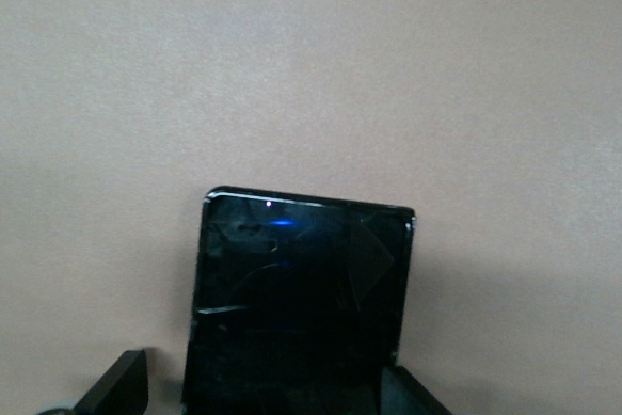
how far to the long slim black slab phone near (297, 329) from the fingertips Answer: Roughly 37 mm
